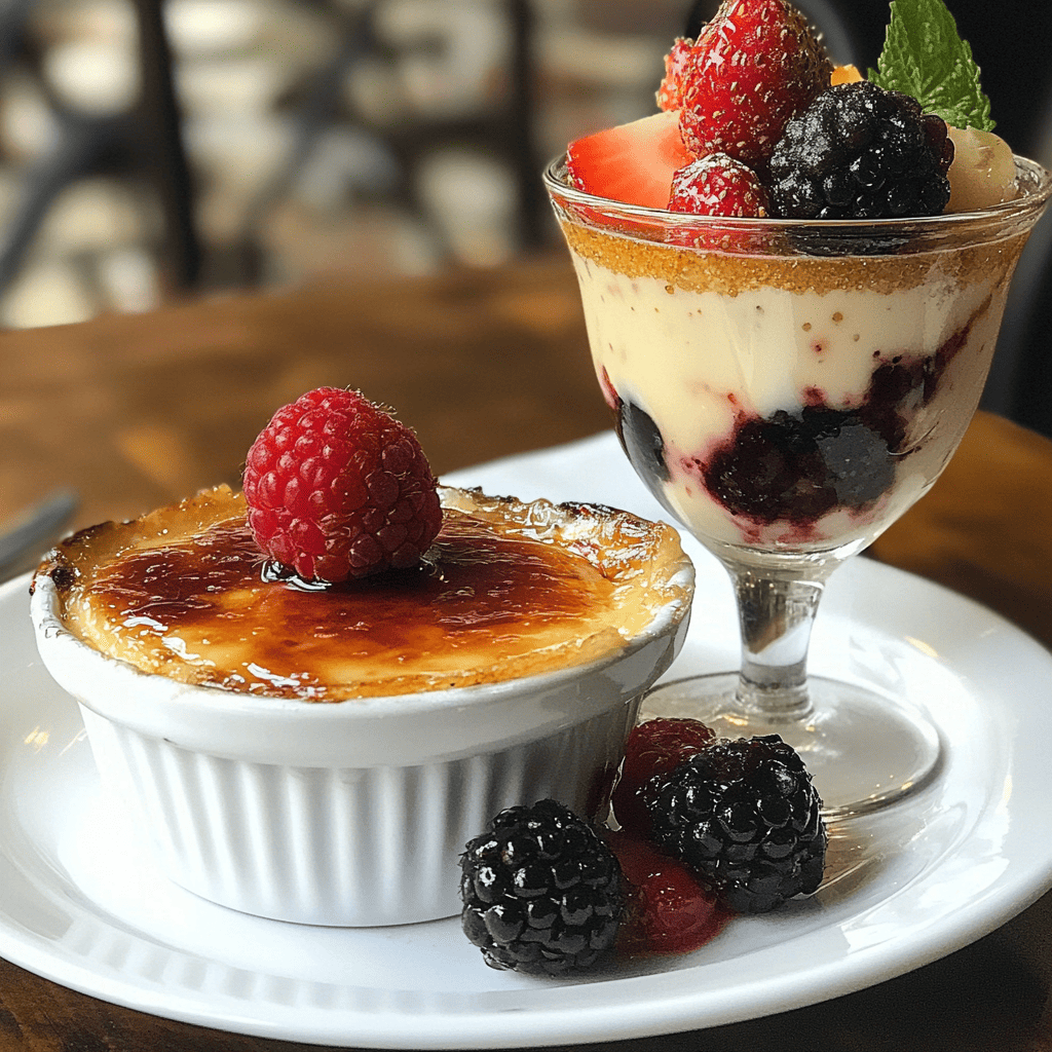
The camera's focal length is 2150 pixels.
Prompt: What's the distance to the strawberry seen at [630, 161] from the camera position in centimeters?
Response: 31.3cm

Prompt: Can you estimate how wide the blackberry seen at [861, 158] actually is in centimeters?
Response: 2.4cm

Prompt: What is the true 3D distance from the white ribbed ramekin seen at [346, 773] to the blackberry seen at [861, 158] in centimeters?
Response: 10.5cm

